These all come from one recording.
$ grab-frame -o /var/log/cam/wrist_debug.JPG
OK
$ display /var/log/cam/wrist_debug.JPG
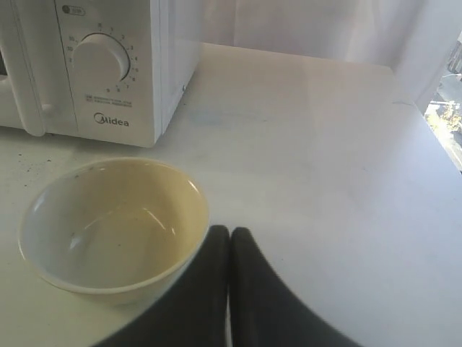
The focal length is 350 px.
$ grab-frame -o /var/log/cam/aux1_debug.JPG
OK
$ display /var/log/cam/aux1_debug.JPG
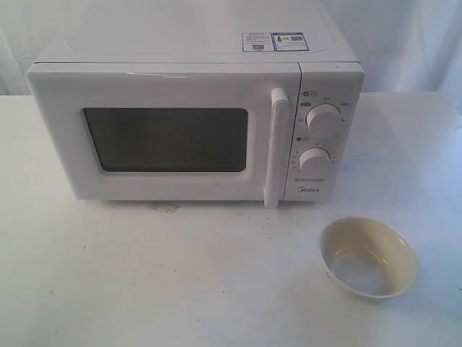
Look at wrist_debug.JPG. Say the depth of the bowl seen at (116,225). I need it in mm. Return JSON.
{"estimate_mm": 310}

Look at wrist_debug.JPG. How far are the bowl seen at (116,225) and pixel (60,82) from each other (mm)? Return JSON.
{"estimate_mm": 147}

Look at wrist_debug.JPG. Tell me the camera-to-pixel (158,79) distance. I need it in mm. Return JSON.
{"estimate_mm": 349}

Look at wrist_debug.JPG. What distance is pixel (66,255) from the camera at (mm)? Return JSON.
{"estimate_mm": 280}

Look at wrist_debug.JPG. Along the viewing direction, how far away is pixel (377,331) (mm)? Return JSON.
{"estimate_mm": 256}

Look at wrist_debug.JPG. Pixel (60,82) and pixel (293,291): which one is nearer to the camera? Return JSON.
{"estimate": "pixel (293,291)"}

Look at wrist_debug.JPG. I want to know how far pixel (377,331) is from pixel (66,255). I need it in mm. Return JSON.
{"estimate_mm": 239}

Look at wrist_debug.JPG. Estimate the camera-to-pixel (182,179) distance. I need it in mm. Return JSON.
{"estimate_mm": 299}

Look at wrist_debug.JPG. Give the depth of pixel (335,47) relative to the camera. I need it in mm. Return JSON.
{"estimate_mm": 765}

